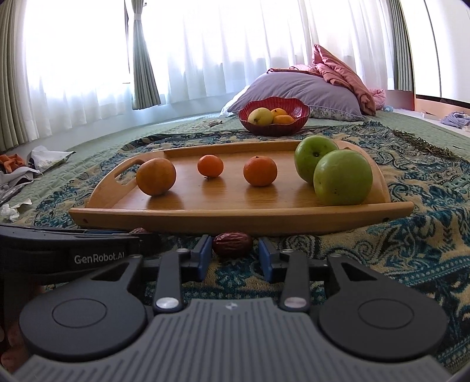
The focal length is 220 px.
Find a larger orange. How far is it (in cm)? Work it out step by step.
Pixel: (155, 177)
Edge pixels: (146, 161), (166, 191)
Apparent size = √((166 − 146)² + (191 − 161)²) = 36 px
Real size ≈ 4.4 cm
Distance = focal length × real size / apparent size = 220 × 4.4 / 36 = 26.9 cm
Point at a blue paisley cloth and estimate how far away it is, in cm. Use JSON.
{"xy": [390, 249], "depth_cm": 13.2}
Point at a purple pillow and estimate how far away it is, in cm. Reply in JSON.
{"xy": [328, 101], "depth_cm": 84.5}
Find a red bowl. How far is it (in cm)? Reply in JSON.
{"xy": [294, 106], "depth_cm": 65.2}
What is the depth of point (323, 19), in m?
1.234
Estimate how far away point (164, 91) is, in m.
1.735
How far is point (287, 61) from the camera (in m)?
1.461
